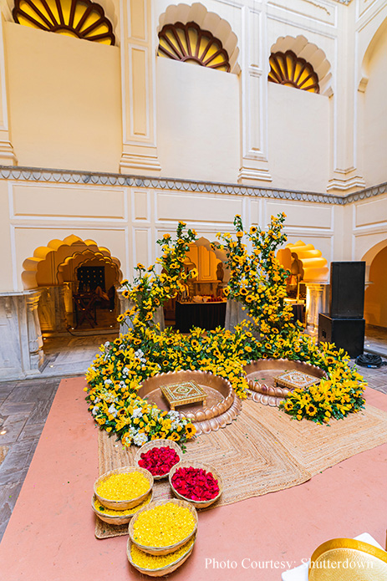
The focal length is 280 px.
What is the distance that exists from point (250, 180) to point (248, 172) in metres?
0.16

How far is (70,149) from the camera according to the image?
5027mm

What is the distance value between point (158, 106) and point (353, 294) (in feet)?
17.8

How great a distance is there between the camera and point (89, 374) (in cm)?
401

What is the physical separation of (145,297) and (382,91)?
6839 millimetres

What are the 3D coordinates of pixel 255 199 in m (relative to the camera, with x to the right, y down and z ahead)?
(1.33, -1.96, 5.93)

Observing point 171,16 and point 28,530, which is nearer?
point 28,530

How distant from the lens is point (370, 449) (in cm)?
266

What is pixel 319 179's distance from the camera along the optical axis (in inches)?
263

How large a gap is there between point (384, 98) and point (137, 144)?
5.47 m

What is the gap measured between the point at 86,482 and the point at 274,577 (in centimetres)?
153

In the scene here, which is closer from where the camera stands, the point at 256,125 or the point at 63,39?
the point at 63,39

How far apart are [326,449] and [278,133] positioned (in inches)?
249

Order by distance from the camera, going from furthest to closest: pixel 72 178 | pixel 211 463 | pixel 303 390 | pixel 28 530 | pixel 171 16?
pixel 171 16
pixel 72 178
pixel 303 390
pixel 211 463
pixel 28 530

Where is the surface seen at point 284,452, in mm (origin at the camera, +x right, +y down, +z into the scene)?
(853, 1518, 2576)

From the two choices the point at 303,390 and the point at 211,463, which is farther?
the point at 303,390

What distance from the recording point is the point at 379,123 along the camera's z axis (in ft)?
20.1

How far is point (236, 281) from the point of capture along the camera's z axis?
4.86 meters

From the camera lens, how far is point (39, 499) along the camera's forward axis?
83.9 inches

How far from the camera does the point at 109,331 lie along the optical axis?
8312mm

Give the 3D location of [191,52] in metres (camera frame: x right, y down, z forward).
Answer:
(-0.04, -5.24, 6.05)

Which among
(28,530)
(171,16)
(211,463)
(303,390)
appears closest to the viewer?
(28,530)

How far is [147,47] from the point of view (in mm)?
5234
